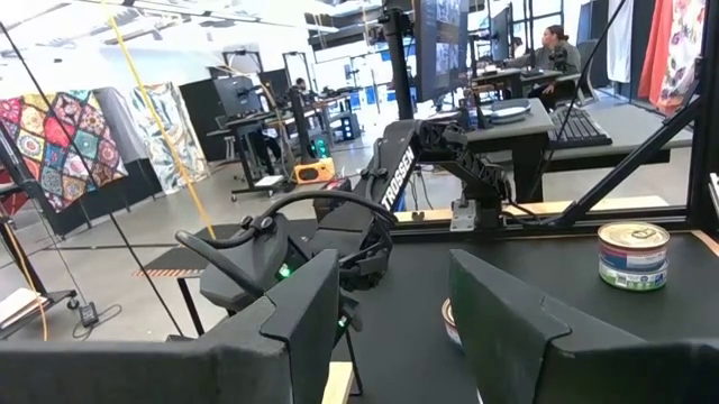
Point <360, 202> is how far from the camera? approx. 14.2 in
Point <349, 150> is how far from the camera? approx. 202.1 in
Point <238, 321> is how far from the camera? approx. 2.5 in
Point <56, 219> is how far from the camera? approx. 157.4 in
